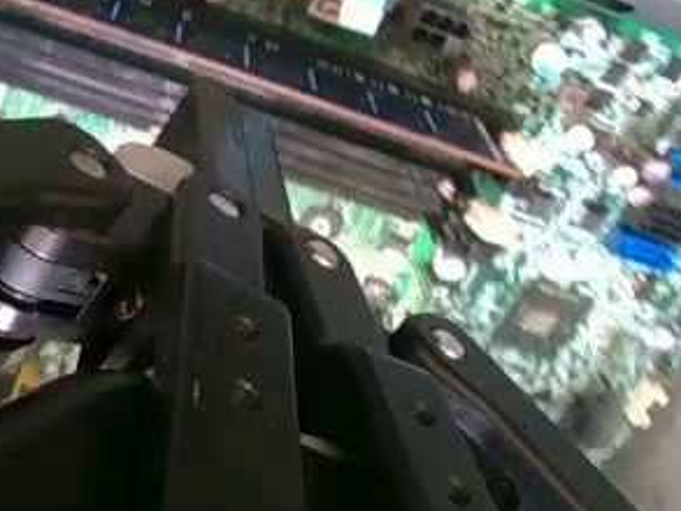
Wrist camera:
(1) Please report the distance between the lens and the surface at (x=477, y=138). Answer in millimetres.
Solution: 221 millimeters
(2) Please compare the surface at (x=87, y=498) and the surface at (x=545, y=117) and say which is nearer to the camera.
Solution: the surface at (x=87, y=498)
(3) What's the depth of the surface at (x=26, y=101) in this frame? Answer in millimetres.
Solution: 226 millimeters
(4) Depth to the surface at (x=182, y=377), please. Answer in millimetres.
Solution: 80 millimeters
